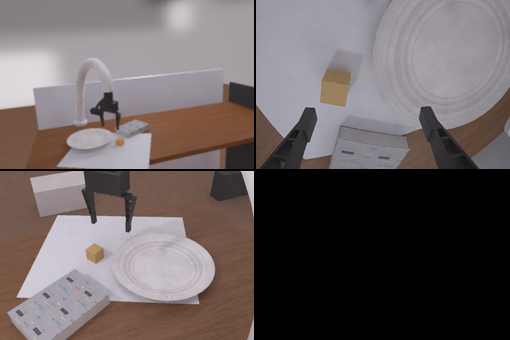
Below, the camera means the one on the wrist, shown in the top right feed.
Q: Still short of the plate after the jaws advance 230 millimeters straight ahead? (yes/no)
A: No.
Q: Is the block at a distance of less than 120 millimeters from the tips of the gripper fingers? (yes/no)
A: Yes.
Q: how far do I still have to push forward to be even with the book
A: ~71 millimeters.
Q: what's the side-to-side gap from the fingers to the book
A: Left: 5 millimeters.
